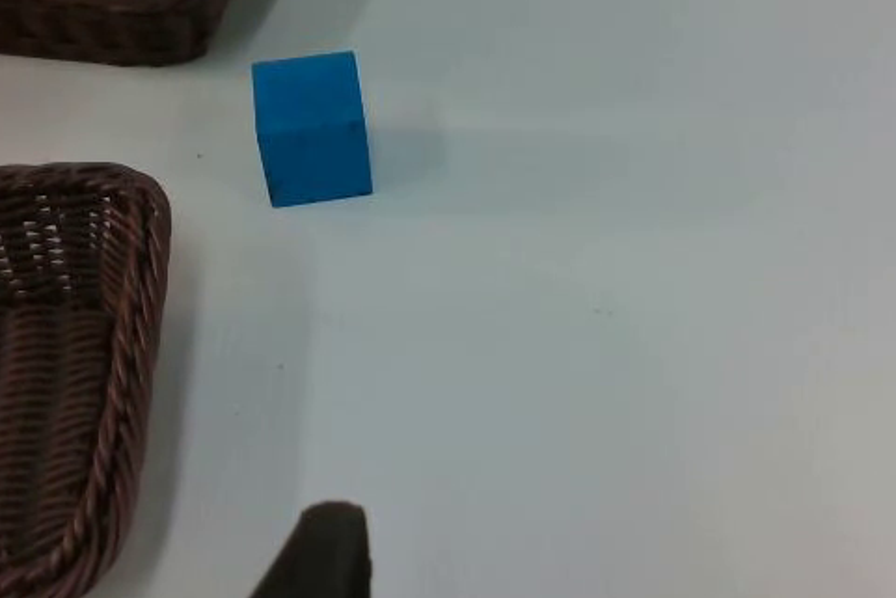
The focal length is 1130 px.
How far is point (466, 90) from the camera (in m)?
0.584
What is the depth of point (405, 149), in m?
0.557
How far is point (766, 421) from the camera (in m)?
0.447
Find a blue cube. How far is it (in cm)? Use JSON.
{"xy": [312, 125], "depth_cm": 50.0}
